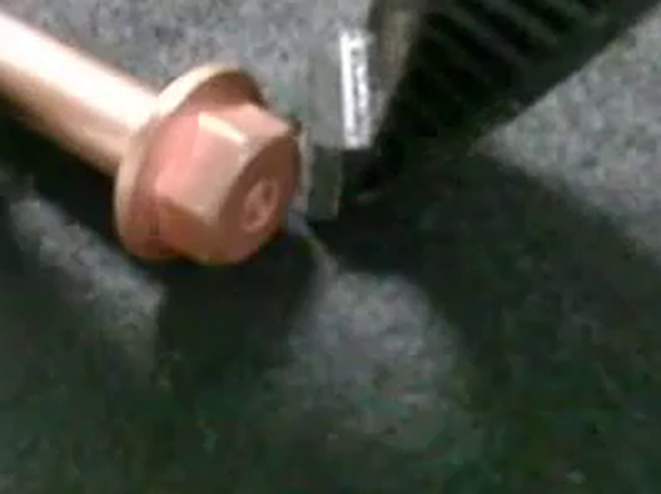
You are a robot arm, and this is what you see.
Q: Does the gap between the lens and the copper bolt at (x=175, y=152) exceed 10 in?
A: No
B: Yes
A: A
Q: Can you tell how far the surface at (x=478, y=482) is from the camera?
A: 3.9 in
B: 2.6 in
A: A
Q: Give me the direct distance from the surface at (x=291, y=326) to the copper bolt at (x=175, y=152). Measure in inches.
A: 0.8 in
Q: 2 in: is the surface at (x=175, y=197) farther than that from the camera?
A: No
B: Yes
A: B
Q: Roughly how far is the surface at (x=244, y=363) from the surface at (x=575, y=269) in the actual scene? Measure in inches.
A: 1.3 in
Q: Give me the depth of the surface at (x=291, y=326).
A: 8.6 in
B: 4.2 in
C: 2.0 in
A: B
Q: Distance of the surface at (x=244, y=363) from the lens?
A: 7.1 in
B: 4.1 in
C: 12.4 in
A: B
